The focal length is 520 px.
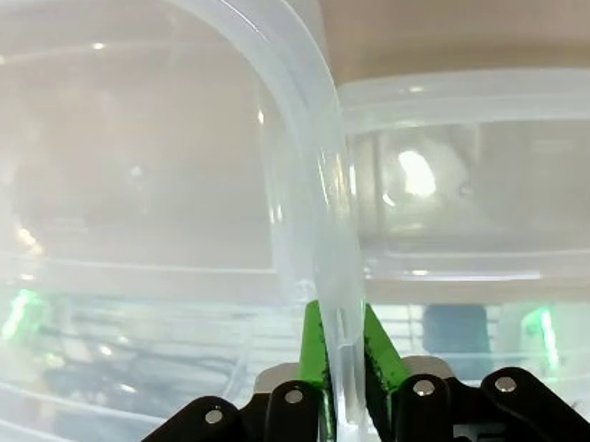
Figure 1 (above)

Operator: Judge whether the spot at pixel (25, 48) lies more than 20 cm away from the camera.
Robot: Yes
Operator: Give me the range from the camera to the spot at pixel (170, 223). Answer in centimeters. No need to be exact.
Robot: 36 cm
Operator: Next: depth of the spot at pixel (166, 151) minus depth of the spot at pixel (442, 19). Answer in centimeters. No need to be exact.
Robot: 6 cm
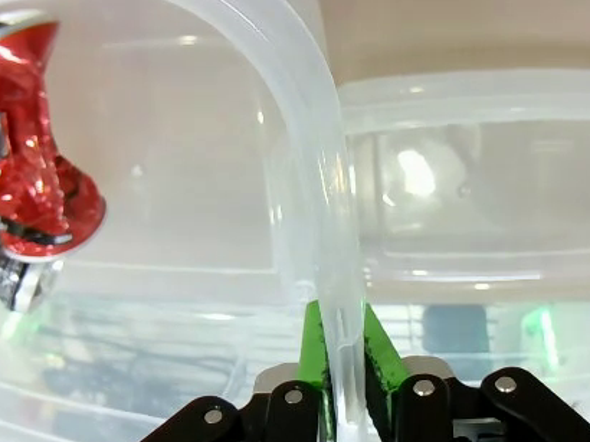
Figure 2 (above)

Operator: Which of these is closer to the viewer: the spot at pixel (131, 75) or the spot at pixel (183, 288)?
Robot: The spot at pixel (131, 75)
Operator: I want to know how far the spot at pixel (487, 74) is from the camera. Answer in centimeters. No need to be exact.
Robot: 29 cm
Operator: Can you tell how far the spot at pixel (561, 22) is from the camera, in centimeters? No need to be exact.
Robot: 26 cm
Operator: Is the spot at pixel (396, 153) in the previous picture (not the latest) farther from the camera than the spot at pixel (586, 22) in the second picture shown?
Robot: Yes
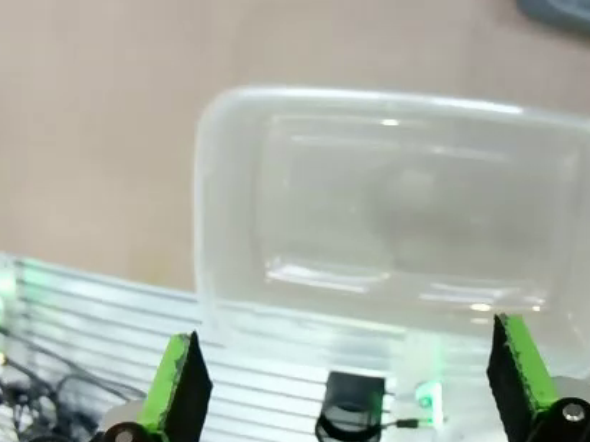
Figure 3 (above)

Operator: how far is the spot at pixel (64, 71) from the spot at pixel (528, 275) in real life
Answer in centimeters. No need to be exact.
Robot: 49 cm
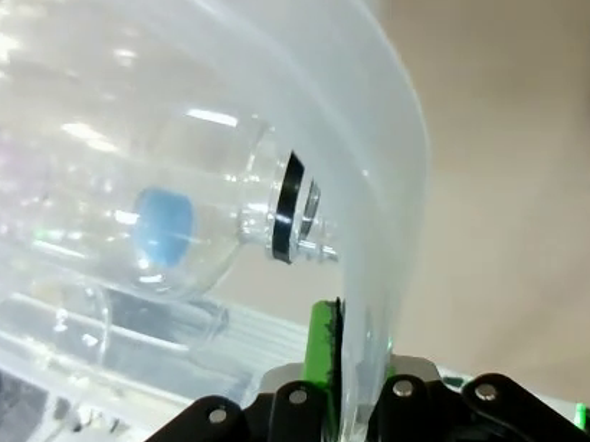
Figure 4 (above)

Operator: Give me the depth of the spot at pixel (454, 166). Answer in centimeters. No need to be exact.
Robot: 31 cm
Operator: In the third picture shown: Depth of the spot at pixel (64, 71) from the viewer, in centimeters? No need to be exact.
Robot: 48 cm
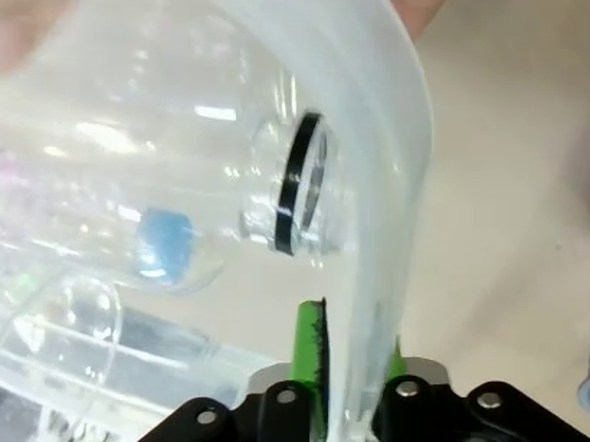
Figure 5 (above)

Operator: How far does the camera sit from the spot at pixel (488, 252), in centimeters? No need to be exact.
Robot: 34 cm
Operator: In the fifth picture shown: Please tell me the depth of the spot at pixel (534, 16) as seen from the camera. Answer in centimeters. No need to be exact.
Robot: 22 cm
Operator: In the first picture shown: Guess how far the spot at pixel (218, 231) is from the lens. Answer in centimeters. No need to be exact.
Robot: 36 cm
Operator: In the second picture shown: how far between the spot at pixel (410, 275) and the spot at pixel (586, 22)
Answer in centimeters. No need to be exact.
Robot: 22 cm
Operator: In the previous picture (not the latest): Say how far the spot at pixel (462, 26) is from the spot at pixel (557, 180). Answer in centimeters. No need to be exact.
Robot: 11 cm
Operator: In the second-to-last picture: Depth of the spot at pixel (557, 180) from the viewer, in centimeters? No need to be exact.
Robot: 29 cm
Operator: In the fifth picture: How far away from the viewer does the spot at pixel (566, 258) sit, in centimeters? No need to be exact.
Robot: 32 cm
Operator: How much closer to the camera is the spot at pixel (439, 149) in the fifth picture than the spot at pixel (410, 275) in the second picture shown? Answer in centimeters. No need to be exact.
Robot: 10 cm
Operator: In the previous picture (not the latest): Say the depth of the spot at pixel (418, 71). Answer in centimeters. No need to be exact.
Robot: 27 cm
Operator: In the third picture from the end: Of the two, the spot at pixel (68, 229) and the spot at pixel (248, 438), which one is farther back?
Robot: The spot at pixel (248, 438)
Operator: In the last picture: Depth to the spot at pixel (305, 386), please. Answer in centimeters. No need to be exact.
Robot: 12 cm
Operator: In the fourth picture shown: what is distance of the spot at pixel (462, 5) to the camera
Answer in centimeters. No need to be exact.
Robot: 24 cm
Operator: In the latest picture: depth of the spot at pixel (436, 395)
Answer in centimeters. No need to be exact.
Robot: 11 cm
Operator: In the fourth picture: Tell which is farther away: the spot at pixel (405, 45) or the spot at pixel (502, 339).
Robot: The spot at pixel (502, 339)
